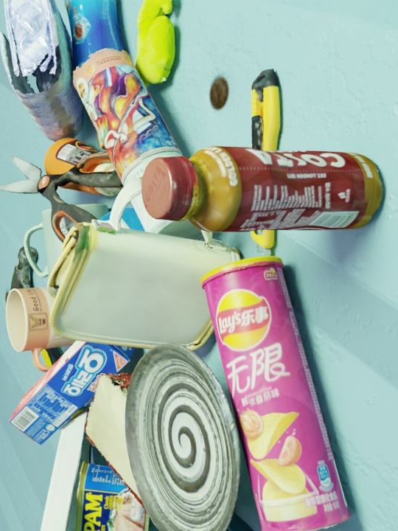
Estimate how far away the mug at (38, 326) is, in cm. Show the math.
Opposite edges: (9, 291), (49, 368)
Real size across the line of sight ≈ 11.7 cm
Size in the image = √((49 − 9)² + (368 − 291)²) = 87 px
Focal length ≈ 680 px
Distance = focal length × real size / size in the image = 680 × 11.7 / 87 = 91.4 cm
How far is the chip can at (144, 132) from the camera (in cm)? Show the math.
Opposite edges: (108, 48), (157, 233)
Real size across the line of sight ≈ 19.5 cm
Size in the image = √((157 − 108)² + (233 − 48)²) = 191 px
Distance = focal length × real size / size in the image = 680 × 19.5 / 191 = 69.4 cm
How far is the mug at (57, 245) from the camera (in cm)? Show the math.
Opposite edges: (103, 204), (36, 275)
Real size across the line of sight ≈ 12.4 cm
Size in the image = √((103 − 36)² + (275 − 204)²) = 98 px
Distance = focal length × real size / size in the image = 680 × 12.4 / 98 = 86.0 cm
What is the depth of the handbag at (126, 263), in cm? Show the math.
Opposite edges: (58, 257), (238, 257)
Real size across the line of sight ≈ 16.6 cm
Size in the image = 238 − 58 = 180 px
Distance = focal length × real size / size in the image = 680 × 16.6 / 180 = 62.7 cm
